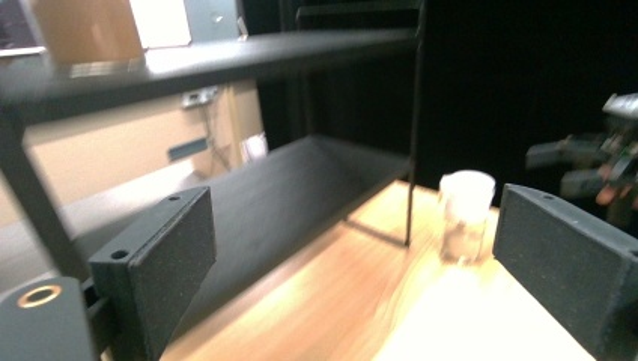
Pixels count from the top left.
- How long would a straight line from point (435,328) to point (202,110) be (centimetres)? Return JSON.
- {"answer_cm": 167.2}
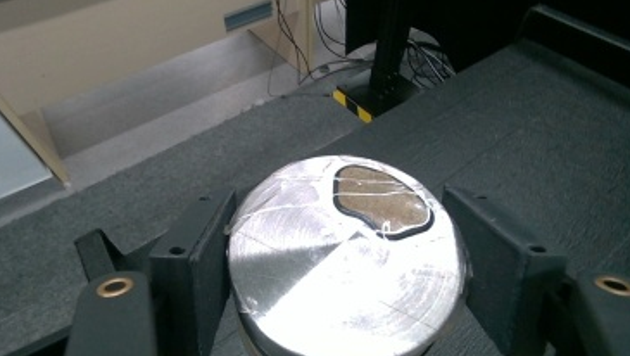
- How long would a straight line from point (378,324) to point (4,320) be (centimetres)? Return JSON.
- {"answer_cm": 156.0}
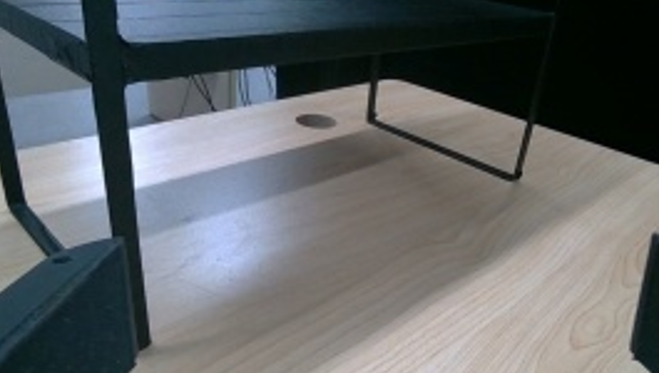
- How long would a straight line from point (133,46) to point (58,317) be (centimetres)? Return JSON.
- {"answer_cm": 19.3}
